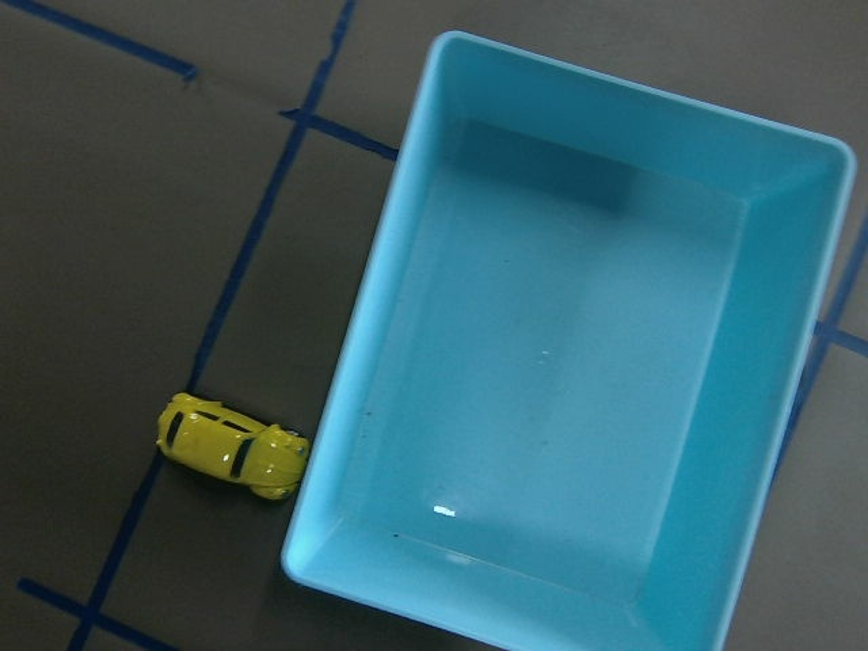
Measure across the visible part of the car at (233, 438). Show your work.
Physical size ≈ 4.4 cm
Edge pixels: (218, 477), (242, 415)
Size in the image = √((242 - 218)² + (477 - 415)²) = 66 px
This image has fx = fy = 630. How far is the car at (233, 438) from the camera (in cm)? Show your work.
Distance = focal length × physical size / size in the image = 630 × 4.4 / 66 = 42.0 cm
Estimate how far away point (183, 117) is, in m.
0.463
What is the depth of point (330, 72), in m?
0.461
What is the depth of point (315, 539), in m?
0.391
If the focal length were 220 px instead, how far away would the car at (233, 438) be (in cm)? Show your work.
Distance = focal length × physical size / size in the image = 220 × 4.4 / 66 = 14.7 cm
